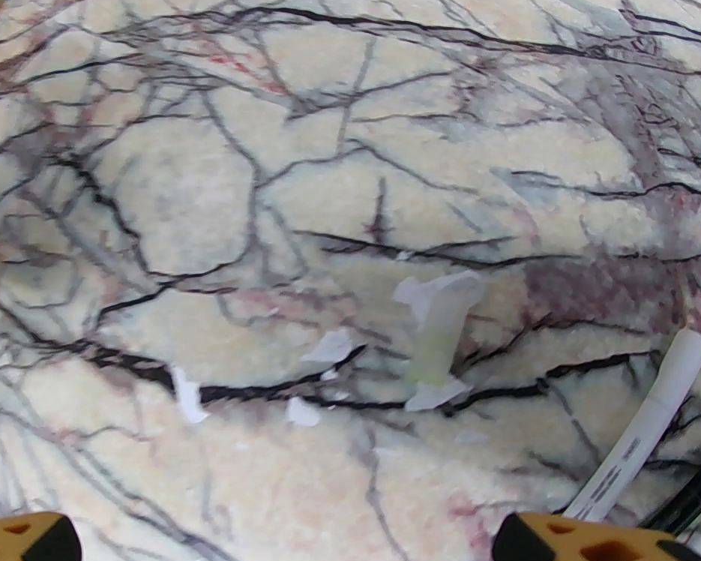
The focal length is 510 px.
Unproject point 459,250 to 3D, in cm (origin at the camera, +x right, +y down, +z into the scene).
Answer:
(4.6, -1.2, 20.7)

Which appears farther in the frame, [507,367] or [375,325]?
[375,325]

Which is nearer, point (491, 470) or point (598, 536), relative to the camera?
point (598, 536)

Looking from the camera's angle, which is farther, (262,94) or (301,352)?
(262,94)

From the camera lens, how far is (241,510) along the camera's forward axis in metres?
0.20

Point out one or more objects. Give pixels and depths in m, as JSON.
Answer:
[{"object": "white cap", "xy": [687, 355], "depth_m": 0.155}]

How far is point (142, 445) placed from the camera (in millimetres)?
223

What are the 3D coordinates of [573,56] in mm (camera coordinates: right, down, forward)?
(117, -110, 216)

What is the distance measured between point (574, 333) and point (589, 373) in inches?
0.67

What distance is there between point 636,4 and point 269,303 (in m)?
0.26

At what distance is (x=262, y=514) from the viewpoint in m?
0.20

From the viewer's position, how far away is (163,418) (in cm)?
22.4

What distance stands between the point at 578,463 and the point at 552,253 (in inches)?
3.34

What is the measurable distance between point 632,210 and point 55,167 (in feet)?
1.15

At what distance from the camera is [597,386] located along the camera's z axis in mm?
176

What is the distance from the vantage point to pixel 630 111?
0.656 feet

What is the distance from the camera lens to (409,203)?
22.0 cm

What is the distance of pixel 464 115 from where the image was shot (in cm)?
22.5
